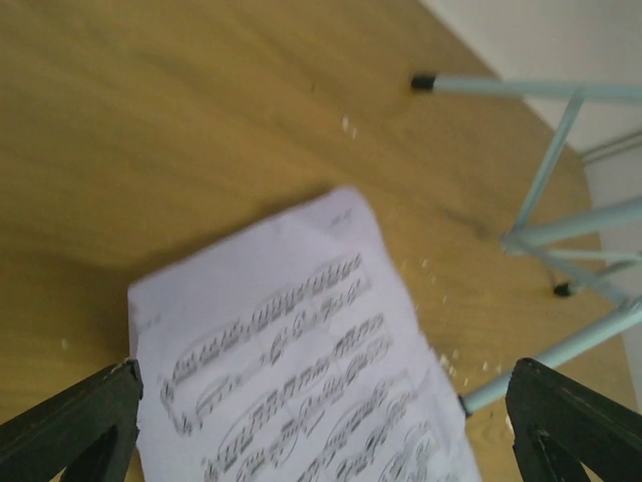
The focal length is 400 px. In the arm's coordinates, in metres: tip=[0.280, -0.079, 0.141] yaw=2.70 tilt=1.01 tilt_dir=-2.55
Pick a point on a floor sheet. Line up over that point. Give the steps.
Floor sheet: at (301, 372)
Going straight down, the gripper lands at: (157, 392)
Offset right in the picture ≈ 0.086 m
Offset up in the picture ≈ 0.013 m
Picture right, in the arm's axes = (cos(yaw), sin(yaw)) = (cos(2.70), sin(2.70)) = (-0.904, 0.427)
Picture up, in the arm's axes = (-sin(yaw), cos(yaw)) = (-0.427, -0.904)
Move = offset right * picture right + offset up * picture up = 0.086 * (-0.904, 0.427) + 0.013 * (-0.427, -0.904) = (-0.083, 0.025) m
Goal = tip + move = (0.280, -0.079) + (-0.083, 0.025) = (0.197, -0.054) m
Distance to move = sqrt((-0.083)^2 + 0.025^2) = 0.087 m
Lined up already (within 0.02 m)? 0.087 >= 0.02, so no
